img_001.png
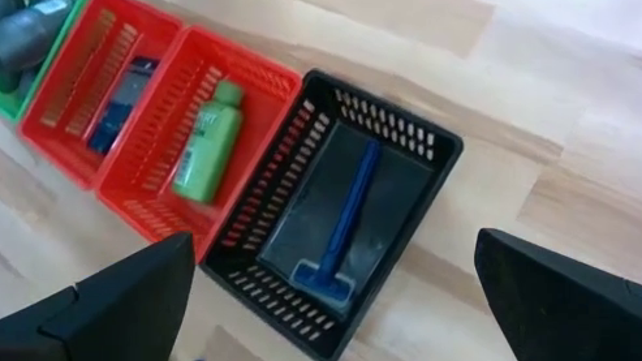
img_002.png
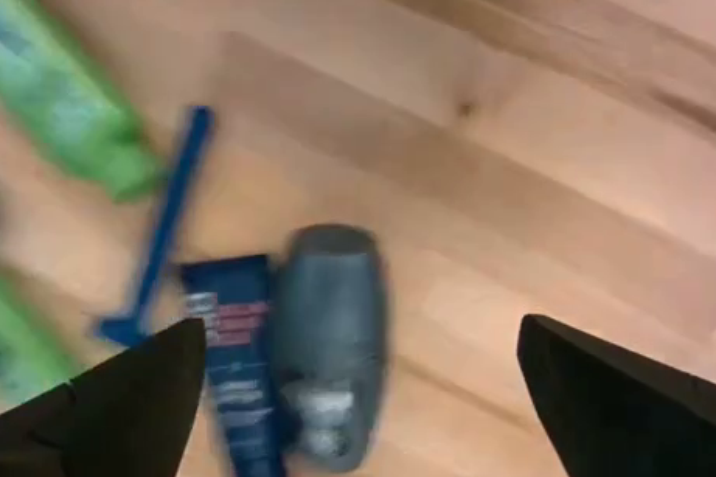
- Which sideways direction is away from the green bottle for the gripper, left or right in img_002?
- Right.
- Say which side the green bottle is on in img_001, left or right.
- Left.
